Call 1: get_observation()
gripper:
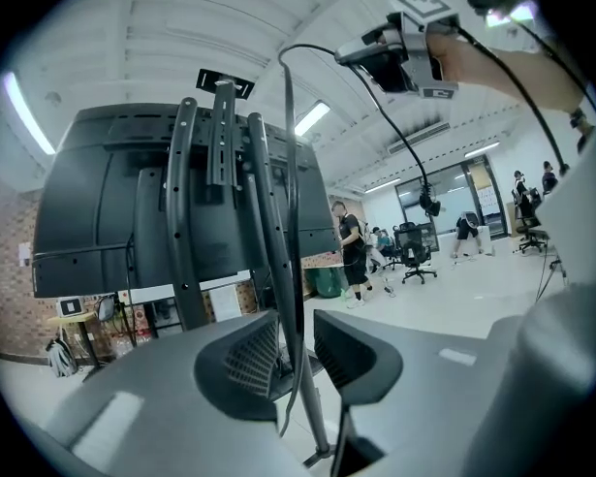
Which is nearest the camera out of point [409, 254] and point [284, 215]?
point [284, 215]
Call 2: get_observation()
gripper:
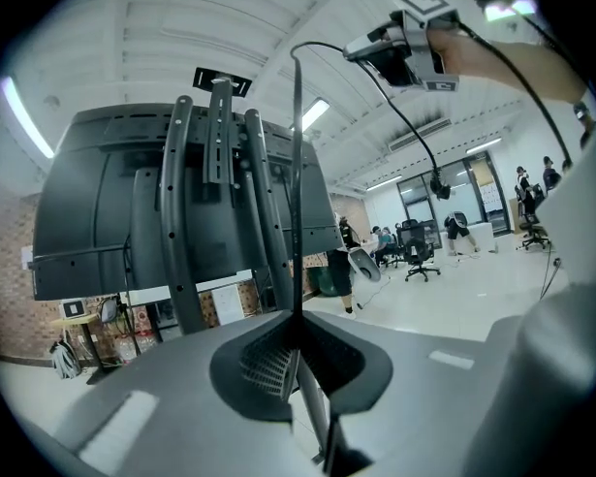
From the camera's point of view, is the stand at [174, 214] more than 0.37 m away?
no
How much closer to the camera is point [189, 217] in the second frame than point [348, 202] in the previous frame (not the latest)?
4.45 m
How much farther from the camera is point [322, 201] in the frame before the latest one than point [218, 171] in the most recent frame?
0.37 m
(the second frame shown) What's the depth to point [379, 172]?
4.23 m
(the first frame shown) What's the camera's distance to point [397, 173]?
4.31 m
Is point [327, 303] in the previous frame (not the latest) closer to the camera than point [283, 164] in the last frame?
no
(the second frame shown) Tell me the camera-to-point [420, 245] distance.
2.13 m
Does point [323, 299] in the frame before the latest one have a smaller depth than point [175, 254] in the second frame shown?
no
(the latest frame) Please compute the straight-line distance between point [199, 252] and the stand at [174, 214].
0.12 m
